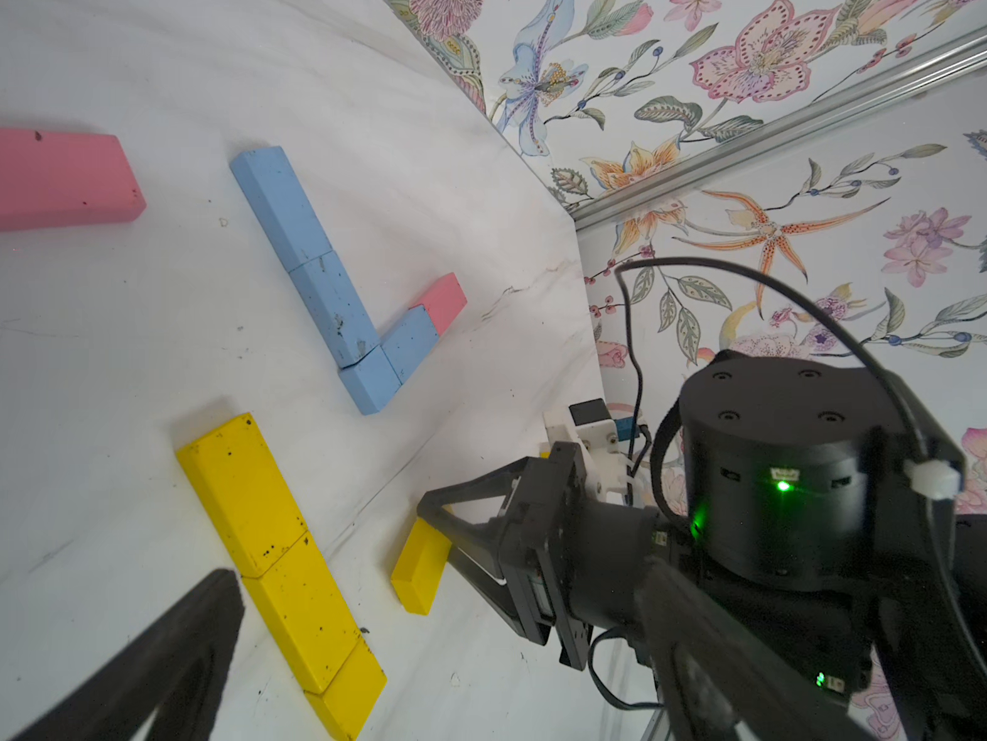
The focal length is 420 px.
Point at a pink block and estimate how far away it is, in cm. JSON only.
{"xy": [4, 179], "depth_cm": 14.1}
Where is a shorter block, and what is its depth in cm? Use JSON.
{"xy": [264, 171], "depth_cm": 22.6}
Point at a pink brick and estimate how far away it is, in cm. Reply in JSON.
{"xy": [444, 299], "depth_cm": 33.9}
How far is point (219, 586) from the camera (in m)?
0.09
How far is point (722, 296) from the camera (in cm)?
67.7
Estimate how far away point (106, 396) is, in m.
0.16
